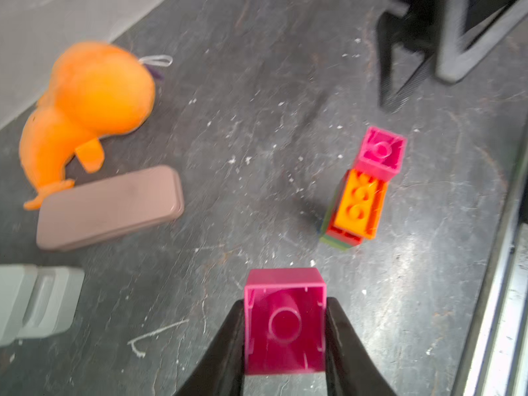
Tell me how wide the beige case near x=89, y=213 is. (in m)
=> 0.070 metres
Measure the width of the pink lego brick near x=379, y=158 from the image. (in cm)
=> 3.3 centimetres
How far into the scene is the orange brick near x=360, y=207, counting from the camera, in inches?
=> 7.2 inches
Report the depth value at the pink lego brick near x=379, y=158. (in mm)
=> 175 millimetres
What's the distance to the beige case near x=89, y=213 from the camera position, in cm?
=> 27.0 centimetres
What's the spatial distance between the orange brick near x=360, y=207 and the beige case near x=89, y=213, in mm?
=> 313 millimetres
